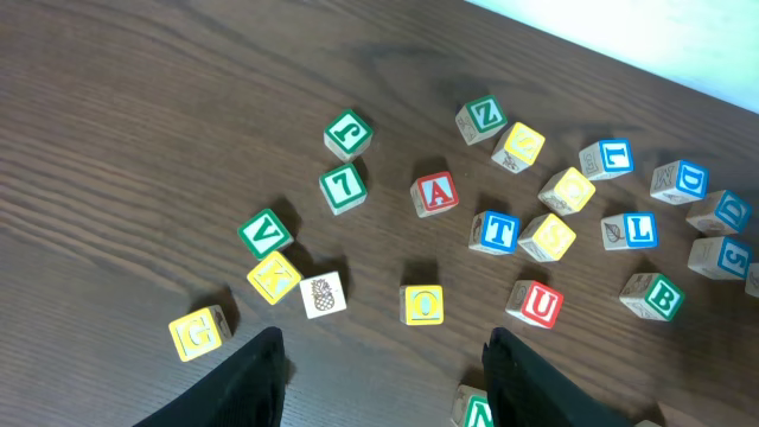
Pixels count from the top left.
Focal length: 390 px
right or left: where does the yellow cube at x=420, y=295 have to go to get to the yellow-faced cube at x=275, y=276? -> Left
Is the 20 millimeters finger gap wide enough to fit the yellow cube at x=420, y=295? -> No
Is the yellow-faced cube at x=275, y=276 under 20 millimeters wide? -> No
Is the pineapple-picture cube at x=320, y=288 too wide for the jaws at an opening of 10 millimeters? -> Yes
